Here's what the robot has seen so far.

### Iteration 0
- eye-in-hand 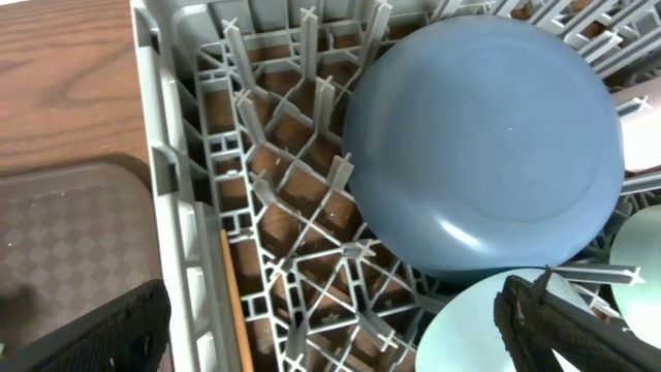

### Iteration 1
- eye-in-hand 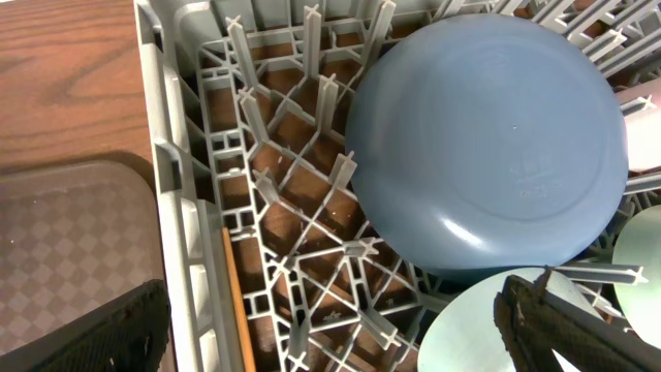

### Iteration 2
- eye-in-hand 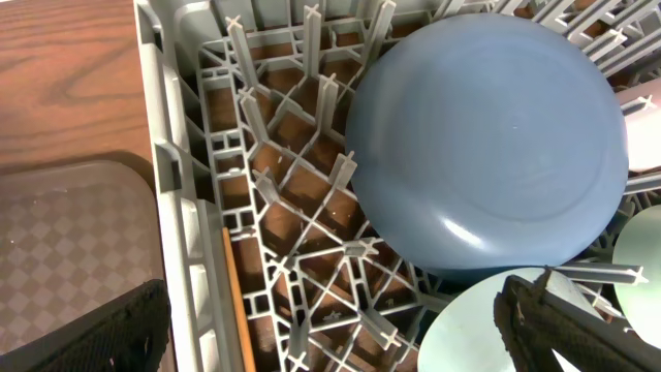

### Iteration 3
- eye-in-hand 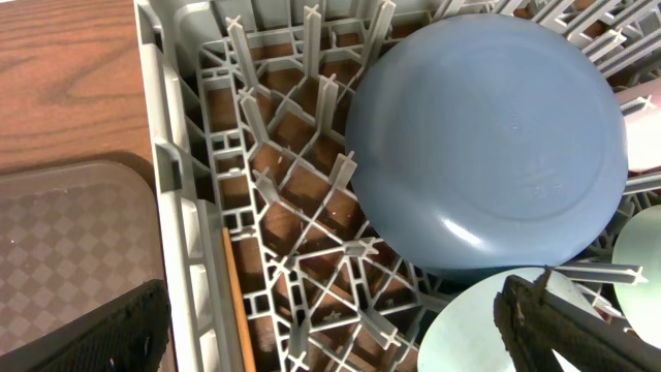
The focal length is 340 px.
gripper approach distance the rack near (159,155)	10.9cm
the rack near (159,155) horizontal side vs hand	Left
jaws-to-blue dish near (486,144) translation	Right by 9.5cm, up by 0.9cm and forward by 12.2cm
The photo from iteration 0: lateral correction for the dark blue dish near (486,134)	Right
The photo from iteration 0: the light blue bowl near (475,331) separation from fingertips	12.9cm
